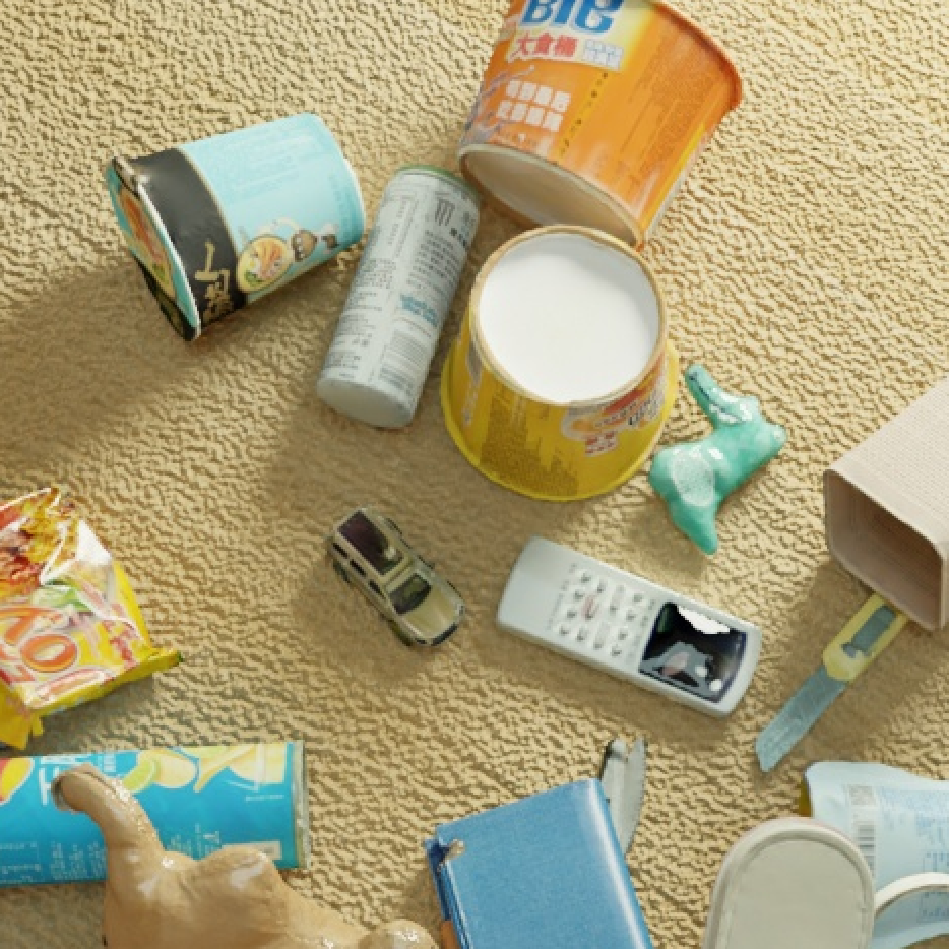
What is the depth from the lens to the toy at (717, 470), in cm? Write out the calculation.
Edges: (756, 398), (675, 525)
Real span across the view ≈ 8.8 cm
Apparent span = √((756 - 675)² + (525 - 398)²) = 151 px
Focal length ≈ 1860 px
Distance = focal length × real span / apparent span = 1860 × 8.8 / 151 = 108.4 cm
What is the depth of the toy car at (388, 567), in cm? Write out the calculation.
Edges: (340, 521), (451, 635)
Real span across the view ≈ 9.0 cm
Apparent span = √((451 - 340)² + (635 - 521)²) = 159 px
Distance = focal length × real span / apparent span = 1860 × 9.0 / 159 = 105.3 cm
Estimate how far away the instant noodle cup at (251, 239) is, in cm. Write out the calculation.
Edges: (134, 260), (340, 147)
Real span across the view ≈ 13.4 cm
Apparent span = √((340 - 134)² + (260 - 147)²) = 235 px
Distance = focal length × real span / apparent span = 1860 × 13.4 / 235 = 106.1 cm
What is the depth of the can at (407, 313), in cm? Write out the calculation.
Edges: (444, 170), (358, 421)
Real span across the view ≈ 15.4 cm
Apparent span = √((444 - 358)² + (421 - 170)²) = 265 px
Distance = focal length × real span / apparent span = 1860 × 15.4 / 265 = 108.1 cm
